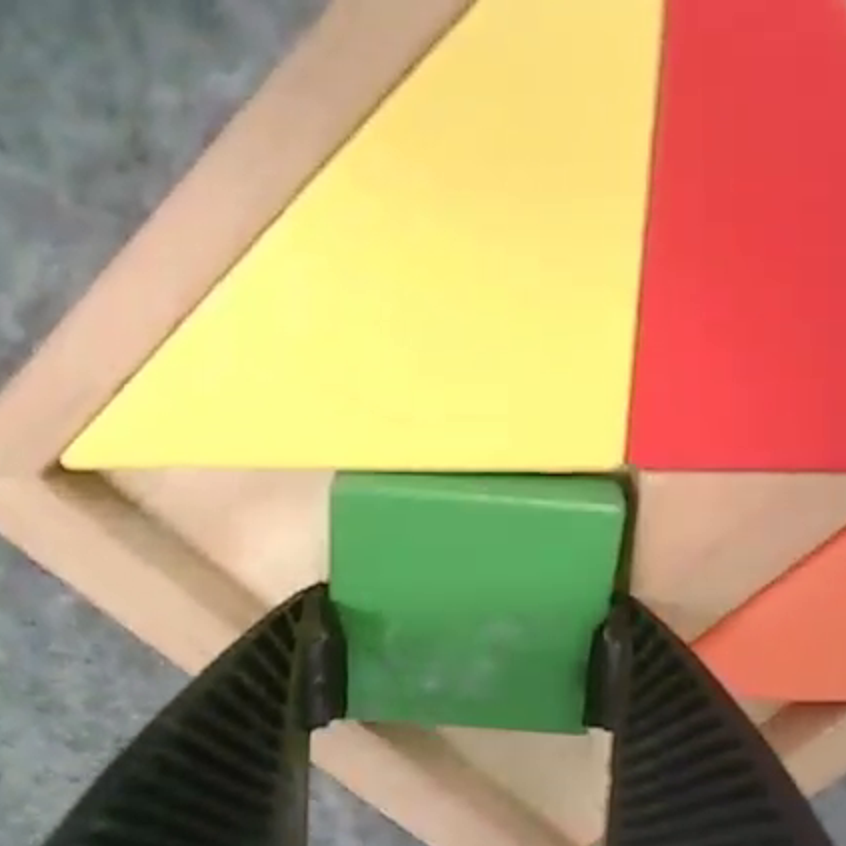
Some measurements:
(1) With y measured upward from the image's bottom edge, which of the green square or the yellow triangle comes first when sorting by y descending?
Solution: The yellow triangle.
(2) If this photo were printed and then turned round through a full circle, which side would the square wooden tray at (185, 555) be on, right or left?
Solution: Left.
